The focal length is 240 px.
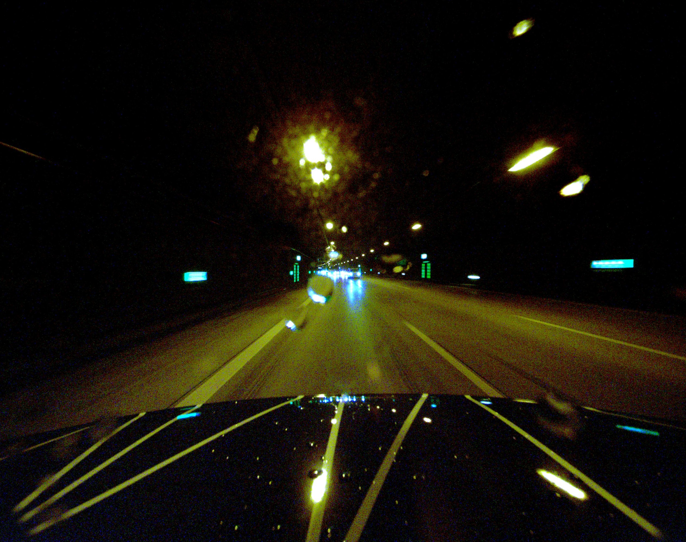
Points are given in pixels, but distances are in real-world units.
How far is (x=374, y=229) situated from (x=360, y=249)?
64.9 feet

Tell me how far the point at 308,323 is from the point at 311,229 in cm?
1365

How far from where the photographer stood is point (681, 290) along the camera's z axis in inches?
295

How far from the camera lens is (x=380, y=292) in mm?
17203

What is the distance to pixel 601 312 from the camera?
798cm

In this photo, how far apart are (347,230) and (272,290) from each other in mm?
8010

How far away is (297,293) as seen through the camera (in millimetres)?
18583

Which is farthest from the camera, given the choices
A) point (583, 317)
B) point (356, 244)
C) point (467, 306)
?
point (356, 244)

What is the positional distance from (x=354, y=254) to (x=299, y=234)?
102ft

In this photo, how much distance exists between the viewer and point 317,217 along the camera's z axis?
1503 centimetres

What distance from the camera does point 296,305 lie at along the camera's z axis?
1218 centimetres

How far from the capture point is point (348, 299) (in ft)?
45.3

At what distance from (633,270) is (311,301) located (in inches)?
524

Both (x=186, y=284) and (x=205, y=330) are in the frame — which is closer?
(x=205, y=330)

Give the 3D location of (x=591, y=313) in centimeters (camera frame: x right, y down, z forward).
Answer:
(805, 129, 785)

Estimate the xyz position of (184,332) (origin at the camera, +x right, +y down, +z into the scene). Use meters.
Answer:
(-4.60, 1.67, 6.91)

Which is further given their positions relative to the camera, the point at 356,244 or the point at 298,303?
the point at 356,244

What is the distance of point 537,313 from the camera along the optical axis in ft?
26.9

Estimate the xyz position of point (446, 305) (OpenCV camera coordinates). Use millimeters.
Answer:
(4433, 1387, 10458)

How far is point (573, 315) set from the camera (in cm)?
766

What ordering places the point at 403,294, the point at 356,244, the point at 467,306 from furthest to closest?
1. the point at 356,244
2. the point at 403,294
3. the point at 467,306

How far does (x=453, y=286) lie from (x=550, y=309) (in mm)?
11425

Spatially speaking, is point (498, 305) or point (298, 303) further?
point (298, 303)
